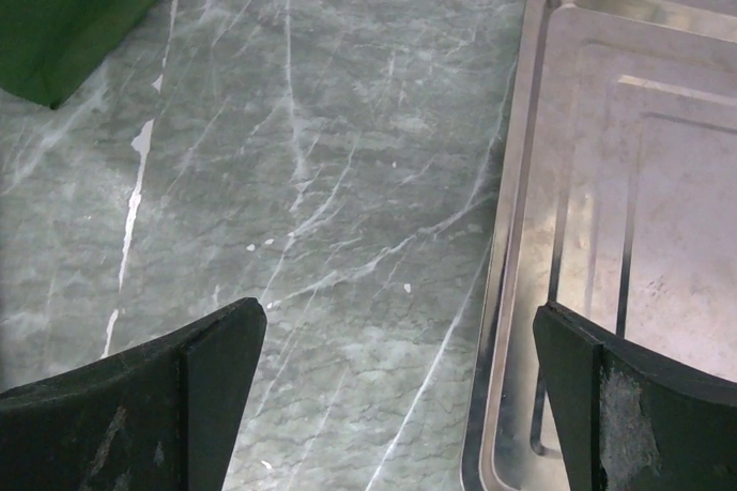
Q1. Taking the metal tray at pixel 676,214 as the fixed target, in which direction, right or left, must the green bag at pixel 34,43 travel within the frame?
A1. Right

Q2. In the frame, which way do you look from the metal tray at pixel 676,214 to find the green bag at pixel 34,43: down or up?
A2. Up

